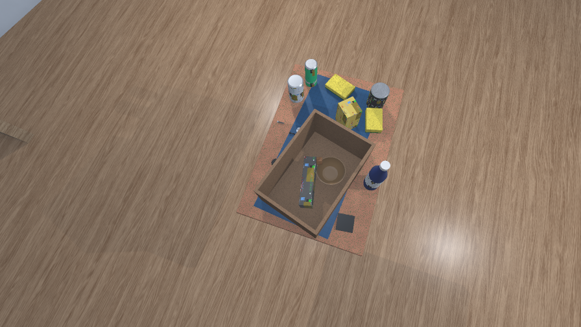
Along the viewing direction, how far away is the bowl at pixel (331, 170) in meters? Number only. 1.125
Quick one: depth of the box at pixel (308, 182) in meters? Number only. 1.030
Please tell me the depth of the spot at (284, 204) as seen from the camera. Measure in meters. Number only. 1.099
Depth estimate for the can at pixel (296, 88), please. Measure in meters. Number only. 1.135
